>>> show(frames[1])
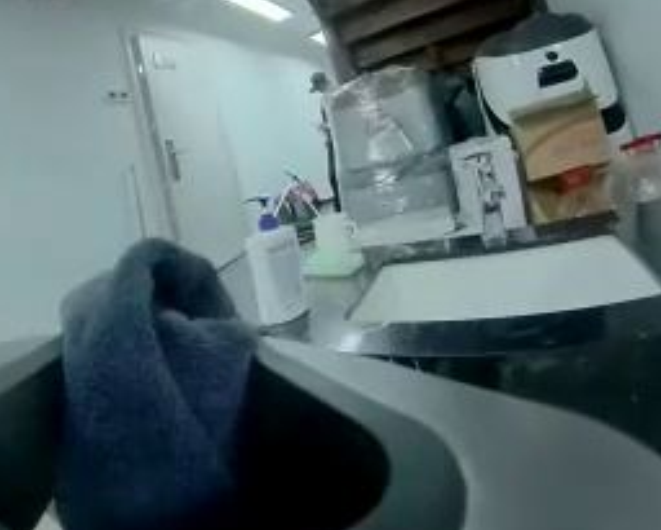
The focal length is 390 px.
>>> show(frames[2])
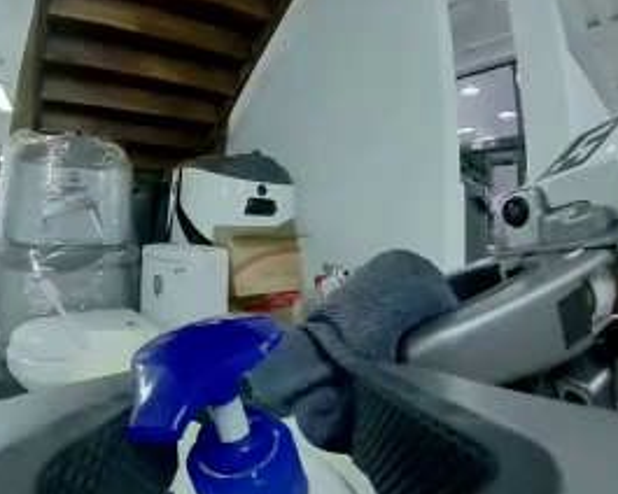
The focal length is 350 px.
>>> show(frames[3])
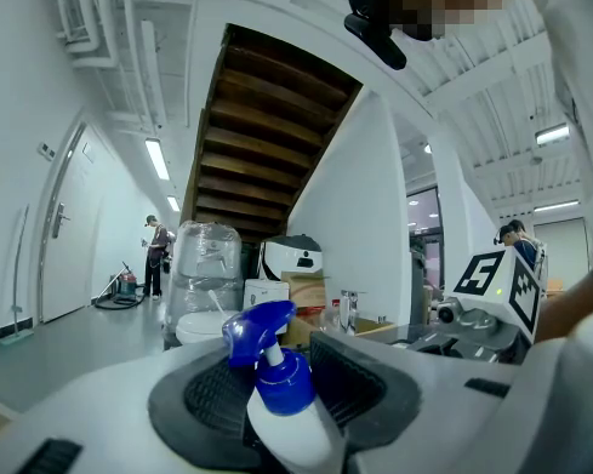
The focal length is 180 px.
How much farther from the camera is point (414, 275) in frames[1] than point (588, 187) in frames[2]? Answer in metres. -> 0.64 meters.
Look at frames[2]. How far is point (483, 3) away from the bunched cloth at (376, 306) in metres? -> 4.60 meters.
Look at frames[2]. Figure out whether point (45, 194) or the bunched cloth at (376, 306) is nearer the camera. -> The bunched cloth at (376, 306).
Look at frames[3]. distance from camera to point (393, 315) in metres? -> 1.09 meters.
